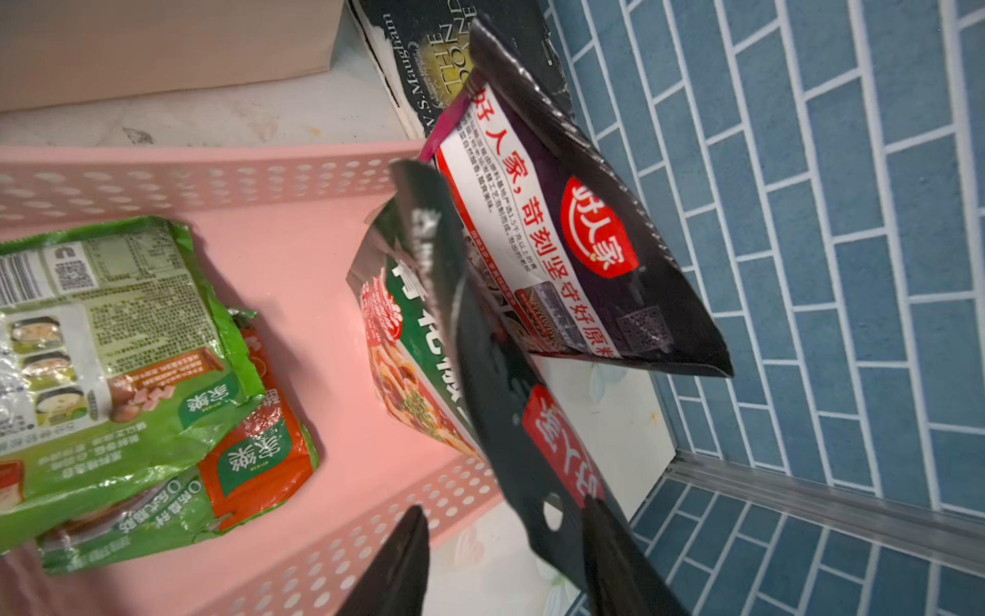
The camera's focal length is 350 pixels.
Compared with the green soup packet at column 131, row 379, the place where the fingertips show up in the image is lower.
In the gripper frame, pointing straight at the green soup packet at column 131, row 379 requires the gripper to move down.
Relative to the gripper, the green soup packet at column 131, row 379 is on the left.
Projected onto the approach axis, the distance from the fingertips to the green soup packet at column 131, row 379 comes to 0.097 meters.
